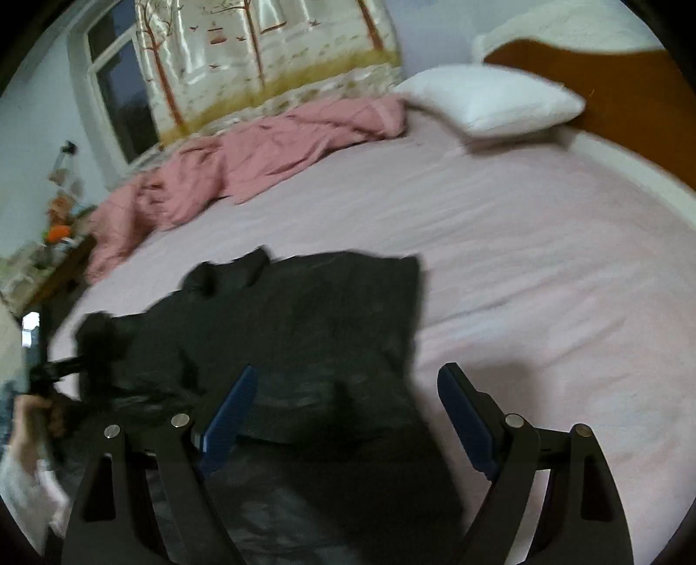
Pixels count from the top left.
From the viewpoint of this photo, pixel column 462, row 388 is 3.5 inches away.
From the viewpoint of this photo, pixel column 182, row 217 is 32.5 inches away.
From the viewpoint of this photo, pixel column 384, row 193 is 19.7 inches away.
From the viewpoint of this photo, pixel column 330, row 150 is 35.3 inches away.
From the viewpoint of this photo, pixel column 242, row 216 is 25.8 inches away.
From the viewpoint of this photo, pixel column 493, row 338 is 8.1 inches away.
